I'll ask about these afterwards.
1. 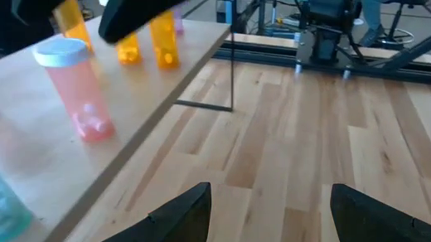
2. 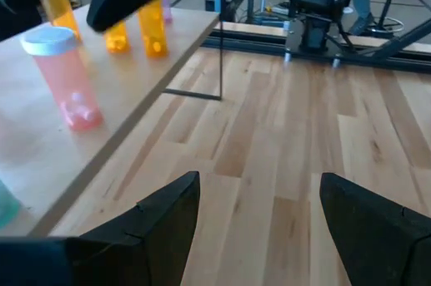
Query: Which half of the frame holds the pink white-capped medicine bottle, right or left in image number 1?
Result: left
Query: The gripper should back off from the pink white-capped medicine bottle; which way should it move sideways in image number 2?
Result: right
